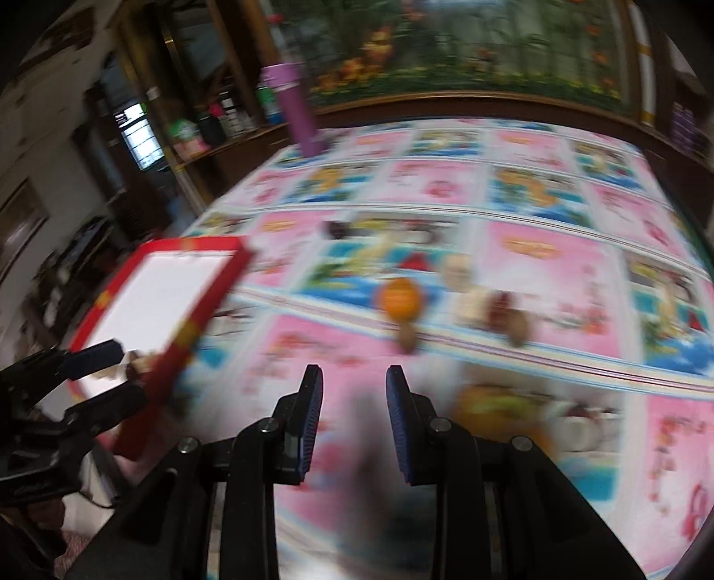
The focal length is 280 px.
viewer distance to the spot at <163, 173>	334.4cm
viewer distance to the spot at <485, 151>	34.5cm
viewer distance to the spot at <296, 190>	39.8cm
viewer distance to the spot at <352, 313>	20.5cm
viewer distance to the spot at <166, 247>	35.5cm
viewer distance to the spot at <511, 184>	27.0cm
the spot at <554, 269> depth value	17.8cm
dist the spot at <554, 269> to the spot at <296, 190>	36.5cm
